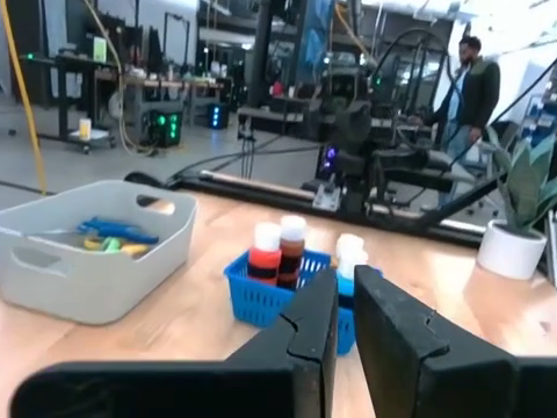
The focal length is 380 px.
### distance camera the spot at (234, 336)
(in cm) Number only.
38.0

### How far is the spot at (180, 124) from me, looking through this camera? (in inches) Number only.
197.2

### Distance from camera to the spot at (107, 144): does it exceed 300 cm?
Yes

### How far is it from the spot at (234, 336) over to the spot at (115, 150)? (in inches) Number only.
176.2

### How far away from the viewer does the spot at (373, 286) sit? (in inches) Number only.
3.5

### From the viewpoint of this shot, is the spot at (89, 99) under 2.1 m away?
No

